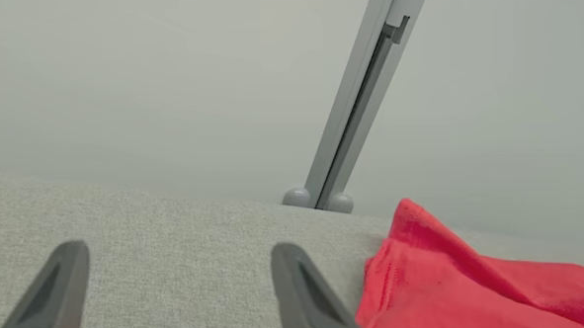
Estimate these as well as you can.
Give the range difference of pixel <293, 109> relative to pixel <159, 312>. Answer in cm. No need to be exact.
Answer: Pixel <293, 109> sits 43 centimeters further back.
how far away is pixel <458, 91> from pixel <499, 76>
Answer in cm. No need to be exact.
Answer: It comes to 5 centimeters.
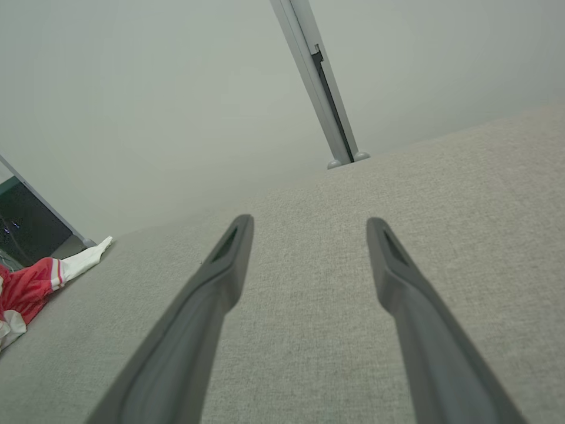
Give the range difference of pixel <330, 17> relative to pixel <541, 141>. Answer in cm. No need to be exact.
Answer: Pixel <330, 17> sits 28 centimeters further back.
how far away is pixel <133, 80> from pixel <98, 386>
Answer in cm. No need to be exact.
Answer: It comes to 67 centimeters.
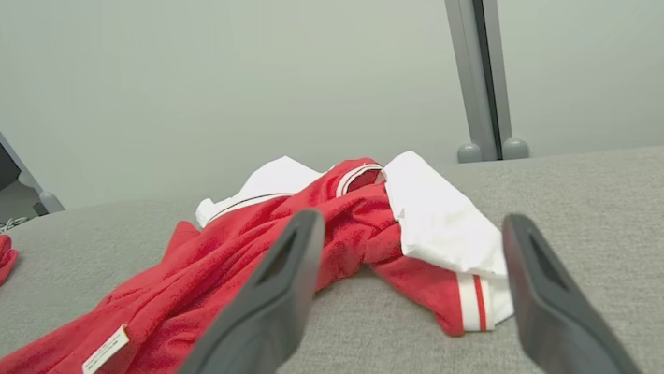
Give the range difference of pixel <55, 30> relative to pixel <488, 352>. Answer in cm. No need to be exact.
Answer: Pixel <55, 30> sits 66 centimeters further back.
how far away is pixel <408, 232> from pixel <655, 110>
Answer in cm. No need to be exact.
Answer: It comes to 52 centimeters.
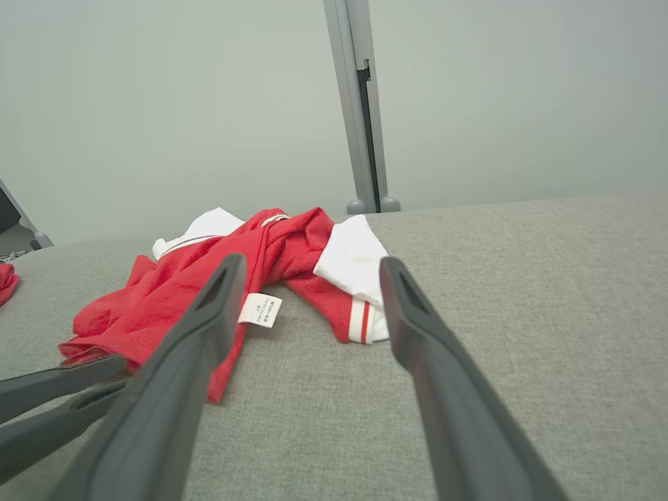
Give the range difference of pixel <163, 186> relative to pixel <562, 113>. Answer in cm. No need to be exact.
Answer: Pixel <163, 186> sits 23 centimeters further back.
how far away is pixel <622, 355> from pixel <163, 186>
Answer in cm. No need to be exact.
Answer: It comes to 84 centimeters.
